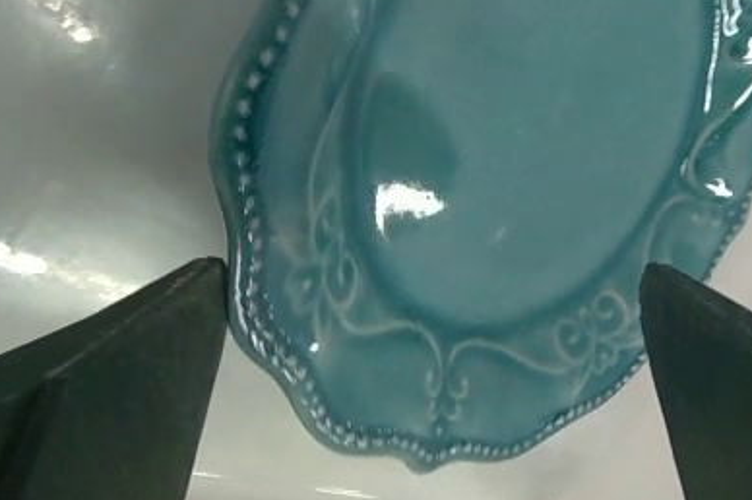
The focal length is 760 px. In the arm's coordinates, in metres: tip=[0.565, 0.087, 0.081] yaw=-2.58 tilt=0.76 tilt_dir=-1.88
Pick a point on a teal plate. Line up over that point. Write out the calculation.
Teal plate: at (508, 82)
Spot straight below the gripper: (346, 216)
Gap right in the picture: about 0.052 m
Gap up in the picture: about 0.022 m
Picture right, in the arm's axes = (cos(yaw), sin(yaw)) = (cos(-2.58), sin(-2.58)) = (-0.846, -0.533)
Picture up, in the arm's axes = (-sin(yaw), cos(yaw)) = (0.533, -0.846)
Move = gap right * picture right + gap up * picture up = 0.052 * (-0.846, -0.533) + 0.022 * (0.533, -0.846) = (-0.032, -0.046) m
Target = tip + move = (0.565, 0.087) + (-0.032, -0.046) = (0.533, 0.041) m
Length of the move = sqrt((-0.032)^2 + (-0.046)^2) = 0.056 m
Lined up before moving (within 0.02 m)? 0.056 >= 0.02, so no
